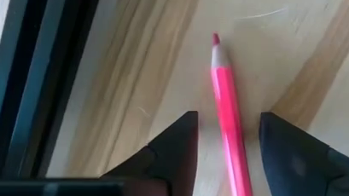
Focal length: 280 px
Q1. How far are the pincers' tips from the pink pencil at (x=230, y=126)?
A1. approx. 12 mm

